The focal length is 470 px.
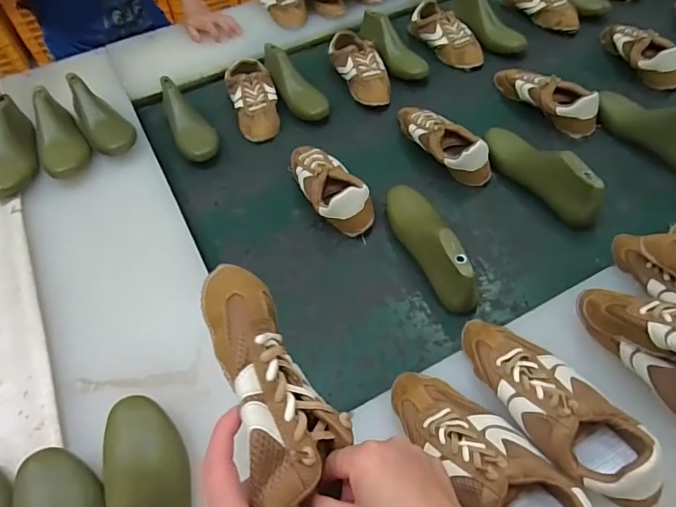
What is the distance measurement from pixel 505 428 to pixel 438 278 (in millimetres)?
236

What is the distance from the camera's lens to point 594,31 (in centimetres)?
110.8

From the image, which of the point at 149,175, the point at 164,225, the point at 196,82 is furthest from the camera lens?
the point at 196,82

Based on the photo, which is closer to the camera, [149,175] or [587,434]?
[587,434]

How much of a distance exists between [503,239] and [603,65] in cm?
56.9

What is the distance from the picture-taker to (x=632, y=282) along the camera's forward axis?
0.60 m

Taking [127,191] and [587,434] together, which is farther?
[127,191]

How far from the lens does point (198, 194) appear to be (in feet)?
2.79

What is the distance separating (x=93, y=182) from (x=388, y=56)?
66.4 cm

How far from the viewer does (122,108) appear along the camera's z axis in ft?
3.24

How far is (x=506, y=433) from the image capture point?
476mm

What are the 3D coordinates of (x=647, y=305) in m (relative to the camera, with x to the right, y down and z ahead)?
(0.328, 0.055, 0.494)

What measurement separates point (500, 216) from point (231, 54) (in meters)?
0.75

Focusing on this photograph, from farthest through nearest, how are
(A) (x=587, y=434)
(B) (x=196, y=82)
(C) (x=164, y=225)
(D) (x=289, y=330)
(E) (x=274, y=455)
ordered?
(B) (x=196, y=82) → (C) (x=164, y=225) → (D) (x=289, y=330) → (A) (x=587, y=434) → (E) (x=274, y=455)

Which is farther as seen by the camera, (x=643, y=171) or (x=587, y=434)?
(x=643, y=171)

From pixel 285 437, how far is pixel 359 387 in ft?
0.96

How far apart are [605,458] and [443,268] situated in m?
0.28

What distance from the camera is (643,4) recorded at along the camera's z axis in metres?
1.20

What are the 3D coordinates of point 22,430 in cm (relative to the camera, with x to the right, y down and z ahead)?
(-37.5, 21.0, 55.3)

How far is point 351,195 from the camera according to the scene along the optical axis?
28.38 inches

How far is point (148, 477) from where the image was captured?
0.48 meters

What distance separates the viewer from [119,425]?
1.703ft

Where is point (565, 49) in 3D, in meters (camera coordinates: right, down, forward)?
(0.525, -0.470, 1.074)
